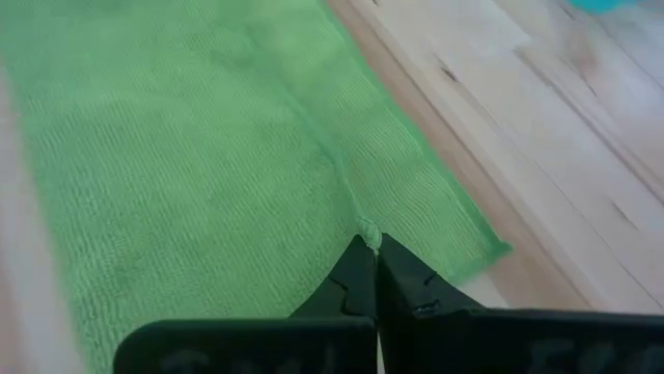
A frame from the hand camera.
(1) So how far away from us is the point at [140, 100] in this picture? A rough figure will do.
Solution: 17cm
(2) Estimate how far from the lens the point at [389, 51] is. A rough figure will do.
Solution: 21cm
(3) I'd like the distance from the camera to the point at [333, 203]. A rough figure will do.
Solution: 16cm
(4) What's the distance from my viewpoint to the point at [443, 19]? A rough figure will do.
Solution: 22cm
